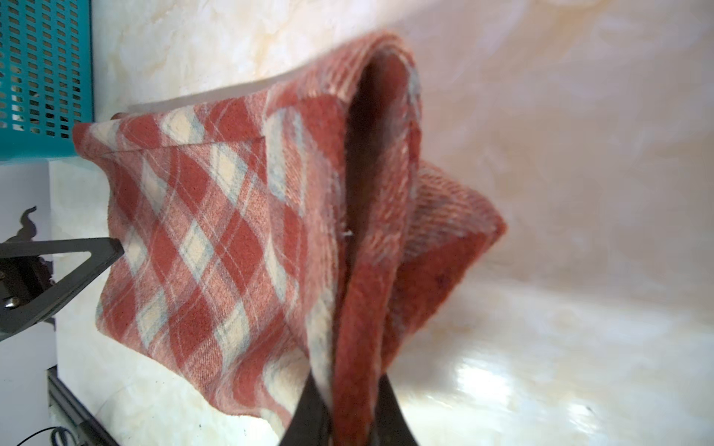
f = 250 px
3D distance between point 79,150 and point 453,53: 421 millimeters
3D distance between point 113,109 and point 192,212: 239 millimeters
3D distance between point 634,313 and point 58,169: 785 millimeters
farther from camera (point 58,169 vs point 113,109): Point 58,169
